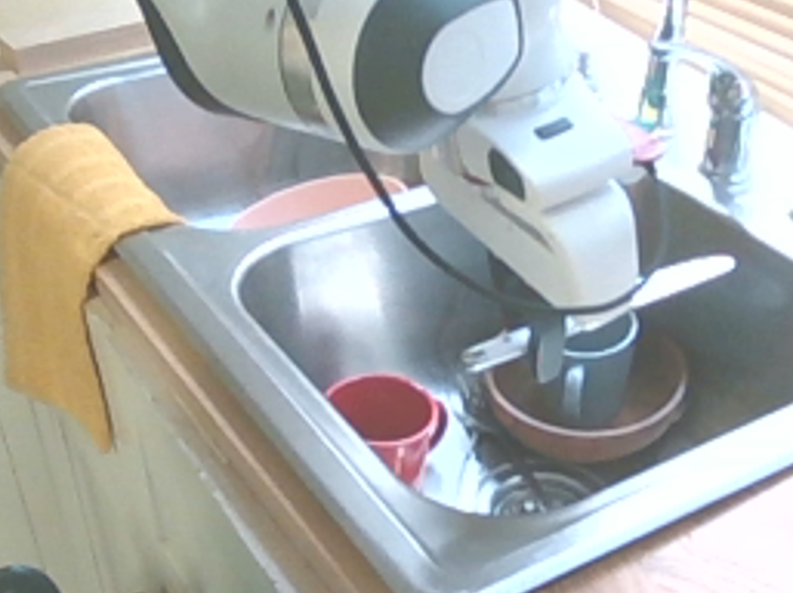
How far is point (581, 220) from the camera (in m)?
0.636
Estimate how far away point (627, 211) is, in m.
0.645
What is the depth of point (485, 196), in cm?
72.1
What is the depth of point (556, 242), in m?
0.637
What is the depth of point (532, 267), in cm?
70.0
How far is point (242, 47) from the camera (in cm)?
57.3
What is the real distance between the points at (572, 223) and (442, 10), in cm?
14.3
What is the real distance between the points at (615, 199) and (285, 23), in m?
0.196
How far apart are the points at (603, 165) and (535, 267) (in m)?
0.088
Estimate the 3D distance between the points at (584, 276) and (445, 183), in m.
0.162
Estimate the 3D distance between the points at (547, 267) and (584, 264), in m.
0.041
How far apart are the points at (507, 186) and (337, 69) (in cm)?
13.3
